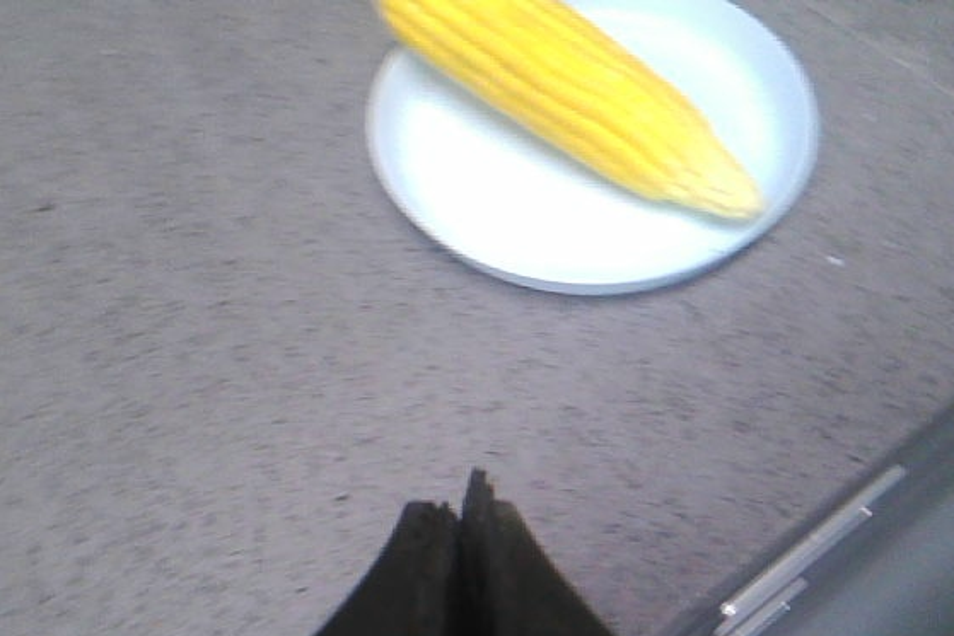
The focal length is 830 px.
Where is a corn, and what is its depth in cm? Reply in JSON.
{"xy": [533, 58], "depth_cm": 33.1}
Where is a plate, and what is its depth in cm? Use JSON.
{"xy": [524, 213], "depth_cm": 35.1}
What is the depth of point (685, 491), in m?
0.287
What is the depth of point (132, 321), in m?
0.341
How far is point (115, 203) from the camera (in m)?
0.376
